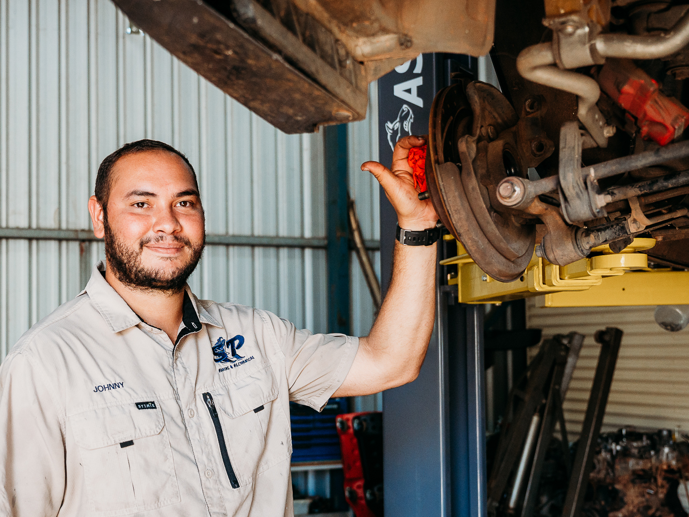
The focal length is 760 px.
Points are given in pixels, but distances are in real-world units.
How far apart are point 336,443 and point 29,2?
4.06 m

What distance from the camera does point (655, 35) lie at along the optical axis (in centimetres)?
116

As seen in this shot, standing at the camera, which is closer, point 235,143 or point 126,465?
point 126,465

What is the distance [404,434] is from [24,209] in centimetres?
415

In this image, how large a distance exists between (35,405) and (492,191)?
3.38 ft

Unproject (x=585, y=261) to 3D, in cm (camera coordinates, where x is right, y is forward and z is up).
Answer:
(61, 204, -1)

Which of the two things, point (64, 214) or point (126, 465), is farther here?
point (64, 214)

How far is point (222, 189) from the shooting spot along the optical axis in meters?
6.13

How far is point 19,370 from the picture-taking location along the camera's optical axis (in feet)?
4.30

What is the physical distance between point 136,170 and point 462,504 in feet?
4.78

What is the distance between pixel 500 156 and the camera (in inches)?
68.0

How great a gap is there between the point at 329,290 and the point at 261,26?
17.8 ft

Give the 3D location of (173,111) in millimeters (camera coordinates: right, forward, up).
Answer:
(-1376, 6026, 1175)

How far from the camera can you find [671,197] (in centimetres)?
170

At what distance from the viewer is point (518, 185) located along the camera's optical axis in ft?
5.13

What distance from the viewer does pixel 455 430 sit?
2.35m

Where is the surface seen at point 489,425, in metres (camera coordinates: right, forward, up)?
(1.33, 7.13, -1.56)

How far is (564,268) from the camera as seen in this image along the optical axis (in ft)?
6.89

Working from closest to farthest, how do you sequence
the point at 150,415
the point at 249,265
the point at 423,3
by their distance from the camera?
the point at 423,3 → the point at 150,415 → the point at 249,265

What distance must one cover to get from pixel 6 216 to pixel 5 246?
222 millimetres

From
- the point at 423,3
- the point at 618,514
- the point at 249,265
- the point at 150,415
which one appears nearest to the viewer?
the point at 423,3

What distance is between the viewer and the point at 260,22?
3.08 feet

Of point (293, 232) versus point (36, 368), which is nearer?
point (36, 368)
